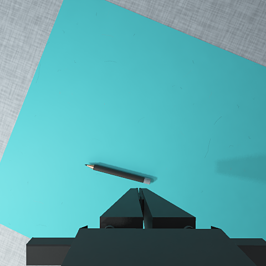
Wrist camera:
**Question:** camera to pixel 63,54 distance pls
Use centimetres.
**Answer:** about 28.4cm

**Question:** How far is pixel 168,14 from where the picture was taken in centimetres?
**Answer:** about 27.5cm

**Question:** How far away from the viewer does the pen @ 119,173 sit in centimetres?
**Answer:** about 28.0cm

